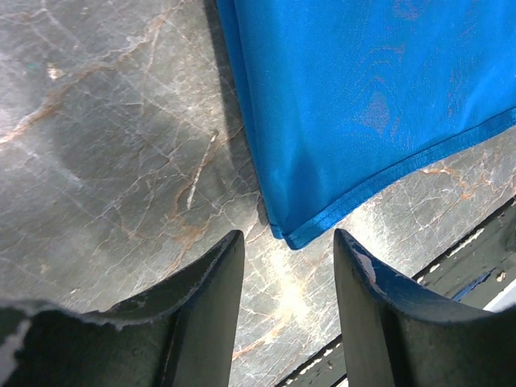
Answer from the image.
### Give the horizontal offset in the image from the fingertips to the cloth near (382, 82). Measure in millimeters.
right by 47

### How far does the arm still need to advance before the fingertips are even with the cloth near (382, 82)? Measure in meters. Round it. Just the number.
0.07

